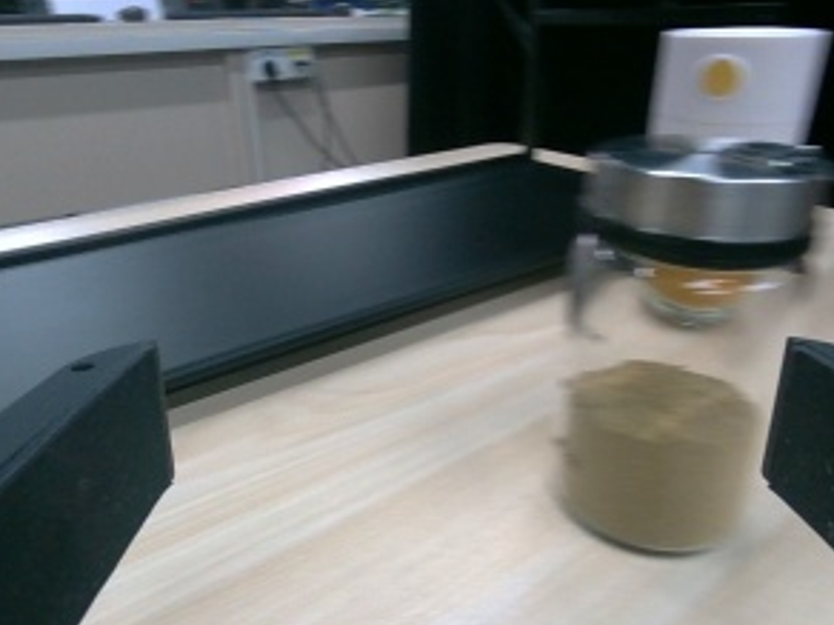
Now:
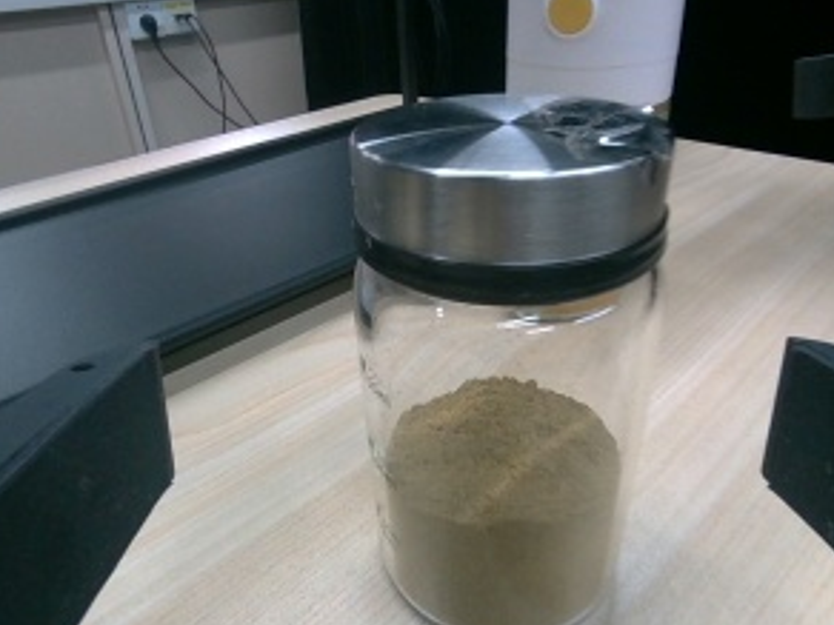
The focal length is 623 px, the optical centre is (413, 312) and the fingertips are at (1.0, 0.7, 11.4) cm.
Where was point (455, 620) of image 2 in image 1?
[619, 528]
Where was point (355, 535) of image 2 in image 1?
[526, 472]
